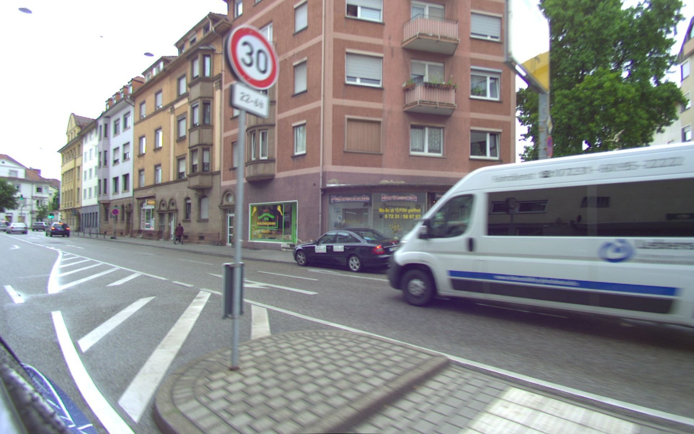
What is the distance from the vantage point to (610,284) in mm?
4506

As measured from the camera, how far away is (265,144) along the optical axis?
21060 mm

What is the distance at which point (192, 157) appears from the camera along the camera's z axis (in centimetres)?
2651

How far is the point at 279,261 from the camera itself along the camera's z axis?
1653cm

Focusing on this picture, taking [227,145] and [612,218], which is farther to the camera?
[227,145]

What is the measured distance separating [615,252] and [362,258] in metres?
7.93

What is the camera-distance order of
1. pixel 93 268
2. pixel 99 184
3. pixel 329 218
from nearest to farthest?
pixel 93 268 → pixel 329 218 → pixel 99 184

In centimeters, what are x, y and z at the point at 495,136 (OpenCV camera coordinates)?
(858, -429, 2011)

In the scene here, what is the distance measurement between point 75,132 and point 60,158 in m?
11.4

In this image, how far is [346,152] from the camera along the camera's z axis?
17.7 metres

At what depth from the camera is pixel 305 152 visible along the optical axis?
735 inches

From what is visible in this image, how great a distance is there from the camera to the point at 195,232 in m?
27.1

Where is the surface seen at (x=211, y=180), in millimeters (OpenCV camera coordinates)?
(-9169, -2423, 25351)

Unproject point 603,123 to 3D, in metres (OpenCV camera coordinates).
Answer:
(13.37, -4.60, 18.41)

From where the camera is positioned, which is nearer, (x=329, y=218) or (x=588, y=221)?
(x=588, y=221)

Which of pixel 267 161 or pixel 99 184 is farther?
pixel 99 184

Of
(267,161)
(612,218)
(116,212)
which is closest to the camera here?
(612,218)

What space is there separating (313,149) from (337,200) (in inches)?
121

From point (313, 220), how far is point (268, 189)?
4236mm

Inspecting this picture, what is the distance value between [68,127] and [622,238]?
249ft

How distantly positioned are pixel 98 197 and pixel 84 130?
17.8m

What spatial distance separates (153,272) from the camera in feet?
38.2

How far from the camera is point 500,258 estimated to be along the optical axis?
5.42m
